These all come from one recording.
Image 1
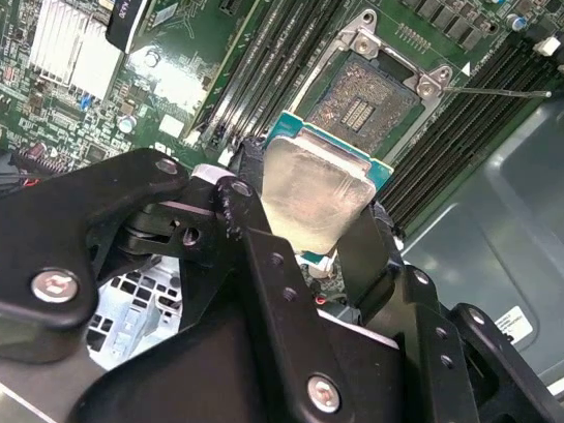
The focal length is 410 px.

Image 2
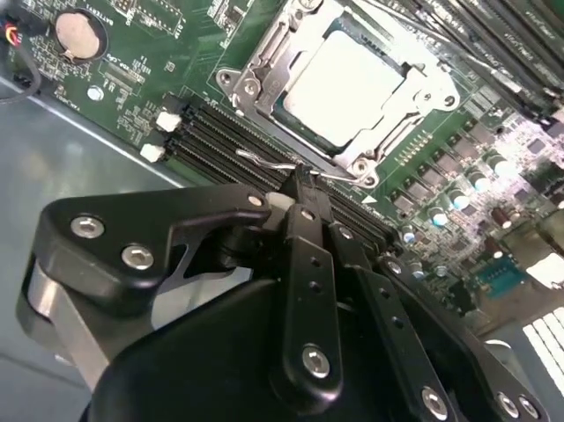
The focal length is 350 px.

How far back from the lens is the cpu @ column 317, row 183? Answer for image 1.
0.144 meters

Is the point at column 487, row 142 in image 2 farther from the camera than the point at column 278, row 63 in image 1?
no

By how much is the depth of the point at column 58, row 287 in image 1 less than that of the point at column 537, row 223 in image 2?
0.141 meters

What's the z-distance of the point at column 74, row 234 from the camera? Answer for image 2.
0.067 meters

